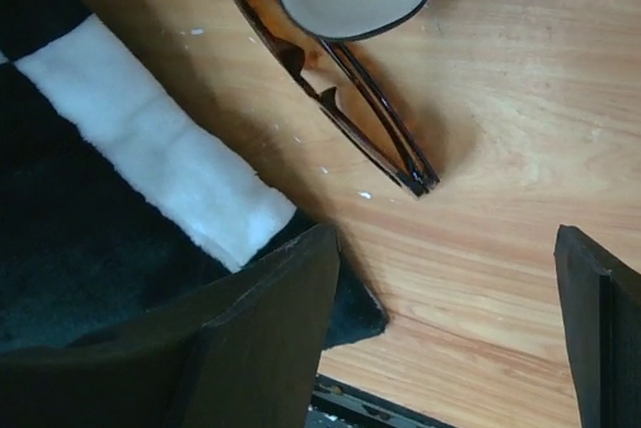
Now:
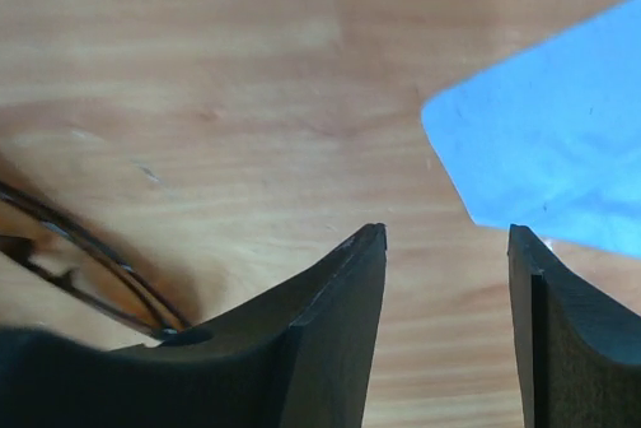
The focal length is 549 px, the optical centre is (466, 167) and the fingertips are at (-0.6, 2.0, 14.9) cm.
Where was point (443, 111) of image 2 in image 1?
out of view
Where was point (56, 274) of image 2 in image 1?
[318, 92]
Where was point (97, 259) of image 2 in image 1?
[356, 84]
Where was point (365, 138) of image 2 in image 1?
out of view
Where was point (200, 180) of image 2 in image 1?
[477, 13]
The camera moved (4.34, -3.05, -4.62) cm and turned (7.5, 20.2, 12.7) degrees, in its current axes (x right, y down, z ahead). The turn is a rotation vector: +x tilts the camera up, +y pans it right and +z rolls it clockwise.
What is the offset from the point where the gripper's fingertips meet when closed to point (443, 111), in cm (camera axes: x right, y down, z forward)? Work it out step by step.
In image 1: out of view, so can't triangulate
Depth by eye ~ 24.9 cm
Right of the camera = (x - centre x) * depth / focal length = (443 - 466) * 24.9 / 549 = -1.0 cm
Down from the camera = (y - centre y) * depth / focal length = (111 - 167) * 24.9 / 549 = -2.5 cm
Offset = (right, down, depth) - fingertips = (-1.0, -2.5, 24.9) - (-0.6, 2.0, 14.9) = (-0.4, -4.5, 10.0) cm
Between the fingers? no
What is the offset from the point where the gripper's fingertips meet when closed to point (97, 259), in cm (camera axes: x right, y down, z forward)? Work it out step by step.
In image 1: (356, 84)
Lens distortion: small
With the camera's turn undone = (356, 84) rotated by (-7.5, -20.2, -12.7) degrees = (122, 203)
Disparity in y = 203 - 259 = -56 px
Pixels from centre = 203 - 167 = 36 px
Depth = (focal length * move down - pixels from centre * move ahead) / disparity = (549 * (-3.05) - 36 * (-4.62)) / (-56) = (-1674.45 - (-166.32)) / (-56) = -1508.13 / (-56) = 26.9 cm
Right of the camera ~ -18.4 cm
Down from the camera ~ 4.5 cm
Offset = (right, down, depth) - fingertips = (-18.4, 4.5, 26.9) - (-0.6, 2.0, 14.9) = (-17.8, 2.5, 12.0) cm
Between the fingers? no
